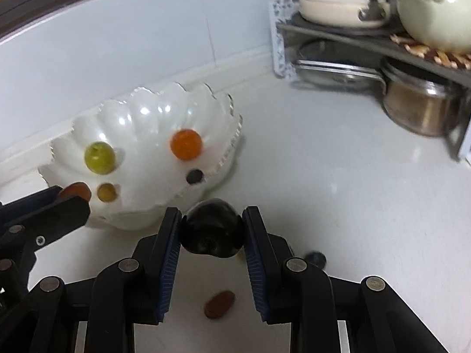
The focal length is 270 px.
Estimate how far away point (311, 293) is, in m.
0.064
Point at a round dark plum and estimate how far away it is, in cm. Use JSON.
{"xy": [212, 232], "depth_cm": 10.6}
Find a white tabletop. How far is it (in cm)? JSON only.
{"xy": [360, 191], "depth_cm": 28.2}
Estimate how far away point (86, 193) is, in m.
0.144
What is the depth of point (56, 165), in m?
0.345
